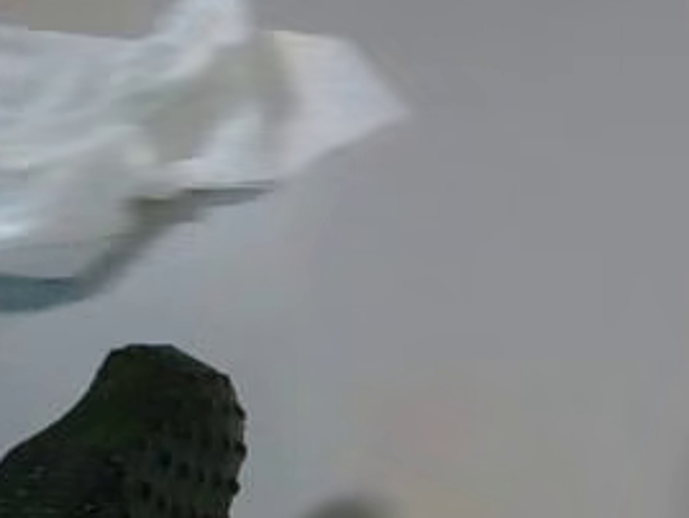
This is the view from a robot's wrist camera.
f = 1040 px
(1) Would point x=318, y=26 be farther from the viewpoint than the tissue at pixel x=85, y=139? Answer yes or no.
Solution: Yes
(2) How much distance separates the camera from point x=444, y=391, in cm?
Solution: 14.1 cm
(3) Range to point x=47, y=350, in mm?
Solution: 177 mm
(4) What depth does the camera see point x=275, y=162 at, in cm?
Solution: 18.7 cm
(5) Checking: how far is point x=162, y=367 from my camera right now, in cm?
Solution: 9.1 cm
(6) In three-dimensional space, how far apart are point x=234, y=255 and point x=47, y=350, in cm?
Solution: 3.3 cm
